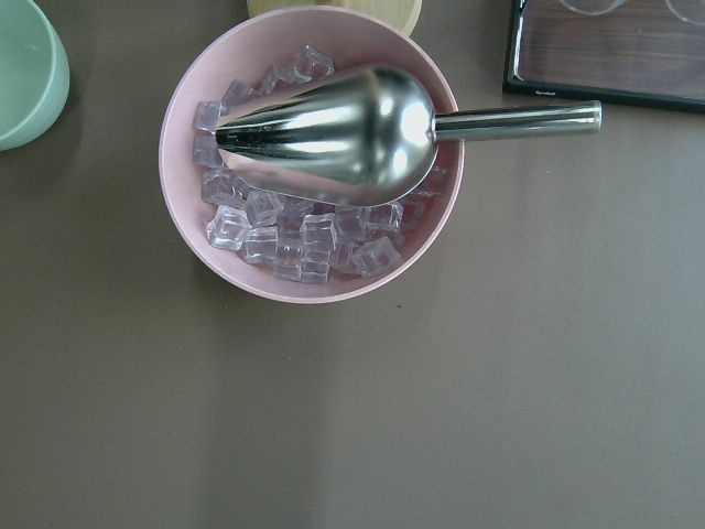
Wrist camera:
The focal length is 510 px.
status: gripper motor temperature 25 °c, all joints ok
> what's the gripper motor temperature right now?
25 °c
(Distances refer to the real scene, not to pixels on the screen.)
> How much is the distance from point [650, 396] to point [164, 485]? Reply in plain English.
Close to 38.6 cm.
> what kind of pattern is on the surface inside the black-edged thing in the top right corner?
it has a dark brown wood-grain pattern.
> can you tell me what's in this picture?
a shiny metal scoop rests on clear ice-like cubes in a pink bowl on a grey-brown surface, with parts of a green container, a pale wooden item and a black-edged panel at the top.
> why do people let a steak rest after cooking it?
resting helps the meat hold on to more of its juices when it's cut.
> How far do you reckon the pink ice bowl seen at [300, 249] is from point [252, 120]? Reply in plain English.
I'd say 9.4 cm.
